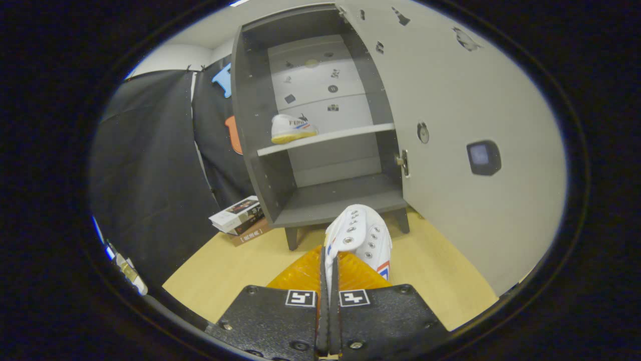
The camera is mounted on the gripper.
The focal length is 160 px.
Tell which is farther away: pixel (314, 123) or pixel (264, 267).
a) pixel (314, 123)
b) pixel (264, 267)
a
Distance of pixel (289, 259) from the lens?
a) 83.2 cm
b) 41.1 cm
b
Estimate the camera's range to the open cabinet at (260, 100).
a) 22.5 cm
b) 40.8 cm
c) 6.8 cm
d) 12.4 cm
b
Say the depth of pixel (204, 209).
a) 141.6 cm
b) 77.9 cm
b
